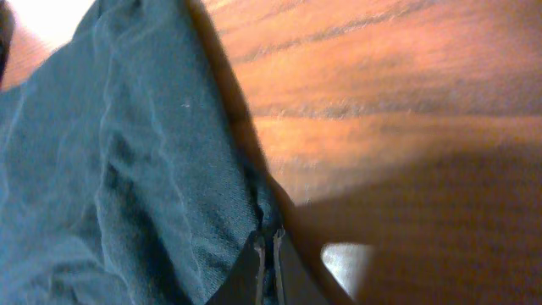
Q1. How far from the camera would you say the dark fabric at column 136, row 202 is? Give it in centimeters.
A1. It's roughly 13.7 centimetres from the lens.

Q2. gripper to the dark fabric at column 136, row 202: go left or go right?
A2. For the dark fabric at column 136, row 202, it's left.

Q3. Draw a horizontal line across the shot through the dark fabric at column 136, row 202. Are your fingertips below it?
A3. Yes.

